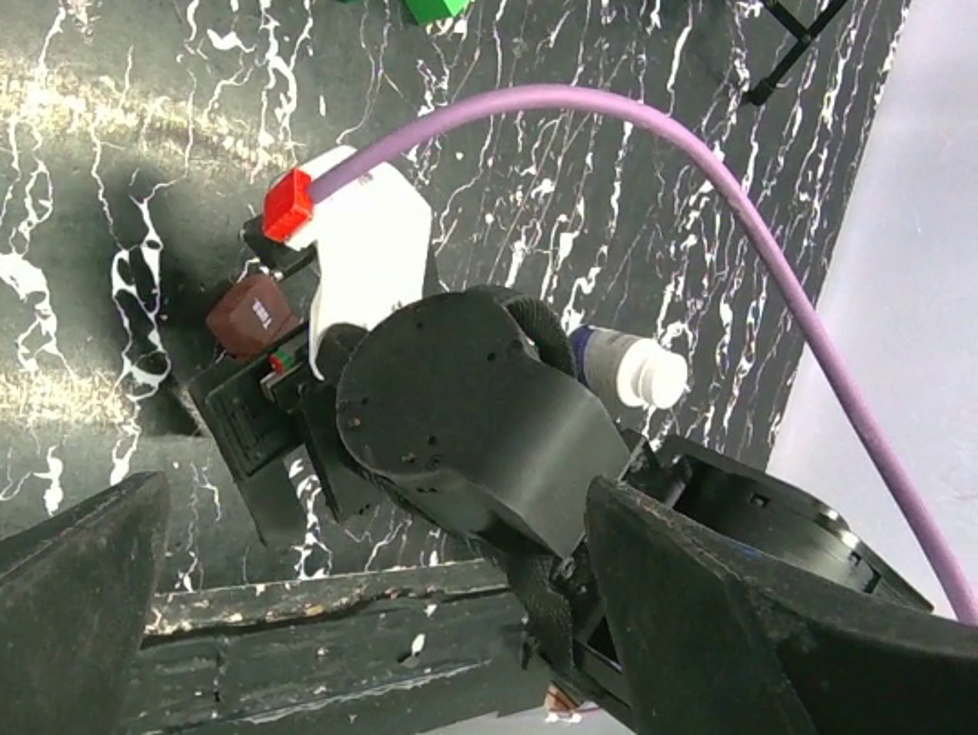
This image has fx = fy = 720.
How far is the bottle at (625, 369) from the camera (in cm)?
50.8
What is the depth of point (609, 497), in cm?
13.7
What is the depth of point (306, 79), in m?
0.38
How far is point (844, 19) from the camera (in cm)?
66.0
